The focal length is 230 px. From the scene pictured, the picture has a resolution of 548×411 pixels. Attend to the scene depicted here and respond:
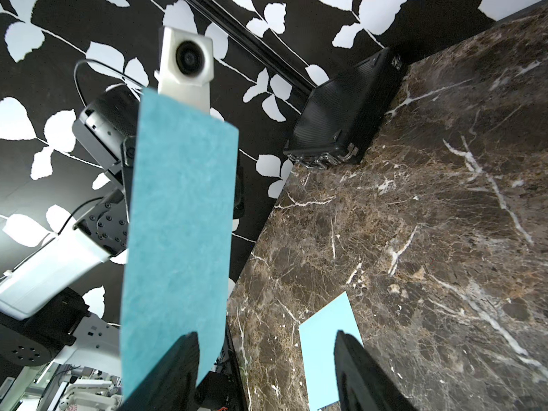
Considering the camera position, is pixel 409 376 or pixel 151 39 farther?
pixel 151 39

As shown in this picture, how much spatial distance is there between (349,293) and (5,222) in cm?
84.7

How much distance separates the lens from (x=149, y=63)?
24.57 inches

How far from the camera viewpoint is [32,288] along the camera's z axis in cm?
26.4

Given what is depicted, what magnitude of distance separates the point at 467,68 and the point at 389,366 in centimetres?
39.9

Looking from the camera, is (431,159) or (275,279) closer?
(431,159)

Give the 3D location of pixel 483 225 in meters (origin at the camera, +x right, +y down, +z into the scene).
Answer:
(0.220, 0.020, 0.254)

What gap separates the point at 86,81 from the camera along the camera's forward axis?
0.582 m

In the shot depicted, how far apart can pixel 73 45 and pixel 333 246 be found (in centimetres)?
77.3

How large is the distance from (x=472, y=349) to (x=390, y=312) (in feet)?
0.275

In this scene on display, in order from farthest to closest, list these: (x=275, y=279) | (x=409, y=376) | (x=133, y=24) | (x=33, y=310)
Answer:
(x=133, y=24), (x=275, y=279), (x=33, y=310), (x=409, y=376)

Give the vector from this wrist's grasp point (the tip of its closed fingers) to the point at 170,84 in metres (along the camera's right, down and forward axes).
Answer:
(-0.073, -0.137, 0.076)

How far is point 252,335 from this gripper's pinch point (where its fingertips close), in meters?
0.497

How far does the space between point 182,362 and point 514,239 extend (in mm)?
300

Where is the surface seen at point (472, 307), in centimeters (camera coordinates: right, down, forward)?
(19.2, 9.3, 23.1)

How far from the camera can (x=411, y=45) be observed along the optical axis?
472mm

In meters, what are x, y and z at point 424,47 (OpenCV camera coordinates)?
(0.283, -0.279, 0.457)

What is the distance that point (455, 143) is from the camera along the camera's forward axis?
0.321m

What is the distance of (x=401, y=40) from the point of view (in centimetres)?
47.4

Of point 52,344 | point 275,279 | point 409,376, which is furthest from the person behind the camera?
point 275,279

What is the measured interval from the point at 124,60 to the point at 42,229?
1.579ft

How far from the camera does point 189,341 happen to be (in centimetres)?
8.4

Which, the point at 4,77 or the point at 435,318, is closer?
the point at 435,318

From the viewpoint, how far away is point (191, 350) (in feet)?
0.271

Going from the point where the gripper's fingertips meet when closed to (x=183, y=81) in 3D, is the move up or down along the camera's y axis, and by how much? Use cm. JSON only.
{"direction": "up", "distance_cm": 13.9}

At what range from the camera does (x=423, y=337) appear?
25.3 centimetres

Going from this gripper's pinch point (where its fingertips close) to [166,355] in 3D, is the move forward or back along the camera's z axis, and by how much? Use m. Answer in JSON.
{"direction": "back", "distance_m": 0.018}
